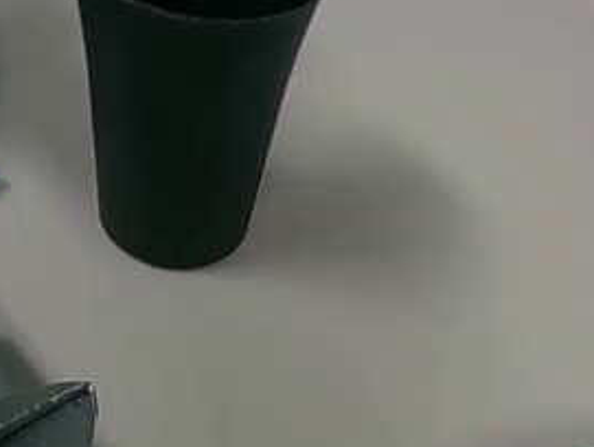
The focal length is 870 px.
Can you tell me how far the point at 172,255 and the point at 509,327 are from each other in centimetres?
13.0

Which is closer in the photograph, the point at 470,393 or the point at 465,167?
the point at 470,393

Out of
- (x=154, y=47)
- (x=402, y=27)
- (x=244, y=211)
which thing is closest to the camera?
(x=154, y=47)

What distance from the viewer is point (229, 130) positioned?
27.5 centimetres

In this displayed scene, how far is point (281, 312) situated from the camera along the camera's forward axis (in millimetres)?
313

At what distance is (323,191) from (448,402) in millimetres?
107

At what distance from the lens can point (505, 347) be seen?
12.56 inches

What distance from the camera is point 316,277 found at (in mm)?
327

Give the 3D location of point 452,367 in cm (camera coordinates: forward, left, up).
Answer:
(30.8, -5.6, -5.2)

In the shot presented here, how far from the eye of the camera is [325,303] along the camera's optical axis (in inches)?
12.55

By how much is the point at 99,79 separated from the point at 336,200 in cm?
12.2

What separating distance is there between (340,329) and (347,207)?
0.210 feet

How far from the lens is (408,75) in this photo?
427 millimetres

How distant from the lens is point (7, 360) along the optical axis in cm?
27.8

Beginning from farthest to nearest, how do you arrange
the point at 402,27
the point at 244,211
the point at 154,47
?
the point at 402,27
the point at 244,211
the point at 154,47

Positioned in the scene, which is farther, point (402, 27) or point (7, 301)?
point (402, 27)

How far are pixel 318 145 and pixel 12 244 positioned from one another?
13.7 centimetres

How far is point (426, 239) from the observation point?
35.2 centimetres

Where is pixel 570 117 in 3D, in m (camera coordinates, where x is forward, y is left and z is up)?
(0.428, -0.133, 0.051)

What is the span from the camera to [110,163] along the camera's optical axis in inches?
11.55

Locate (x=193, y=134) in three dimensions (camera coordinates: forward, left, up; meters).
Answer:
(0.272, 0.032, 0.027)

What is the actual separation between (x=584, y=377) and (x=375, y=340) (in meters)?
0.079

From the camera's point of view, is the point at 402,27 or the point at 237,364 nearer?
the point at 237,364
